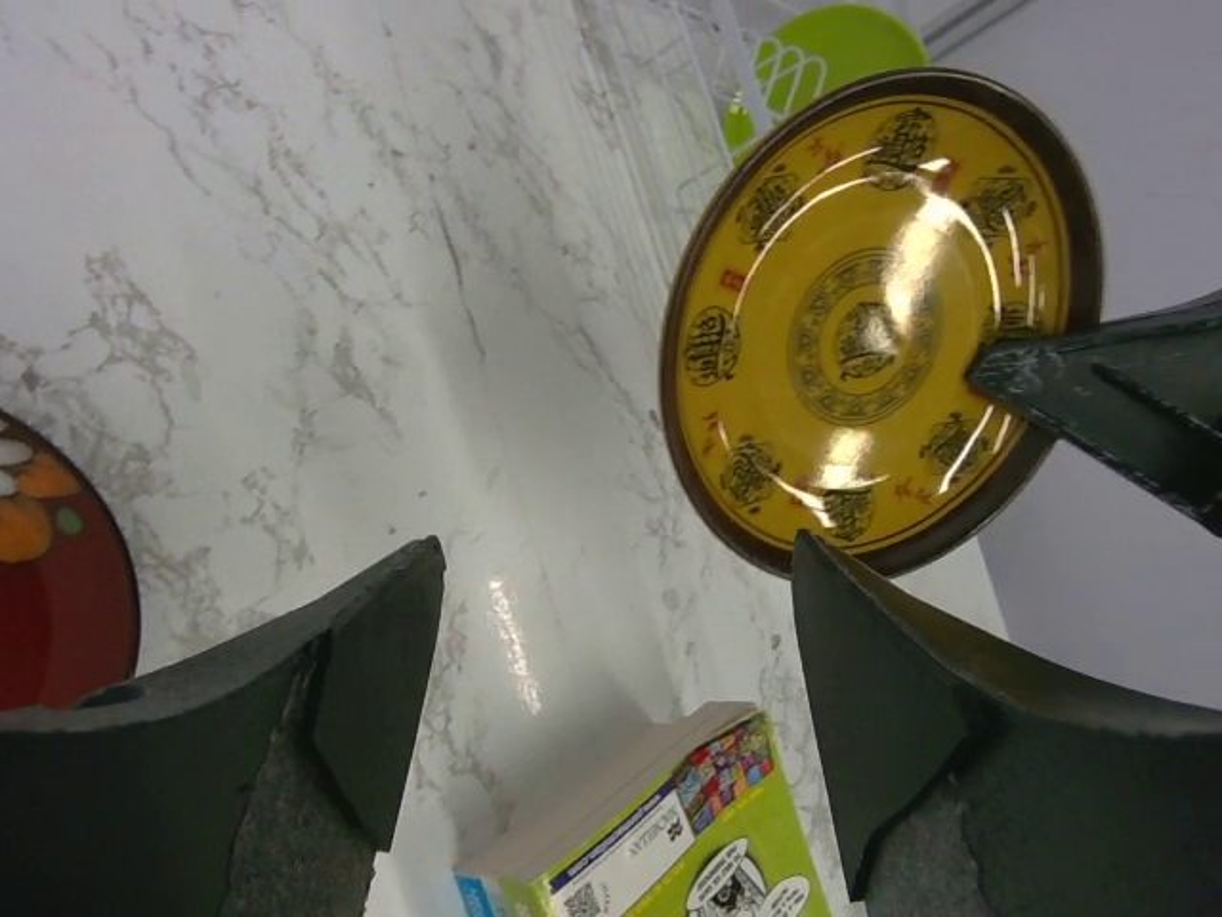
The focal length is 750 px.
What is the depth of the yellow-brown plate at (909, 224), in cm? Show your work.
True size ≈ 14.8 cm
Edges: (781, 571), (973, 76)
Size in the image = √((973 - 781)² + (571 - 76)²) = 531 px
Depth = focal length · true size / size in the image = 750 · 14.8 / 531 = 20.9 cm
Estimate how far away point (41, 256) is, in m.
0.257
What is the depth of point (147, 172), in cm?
28.8
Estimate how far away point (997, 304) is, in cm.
23.7
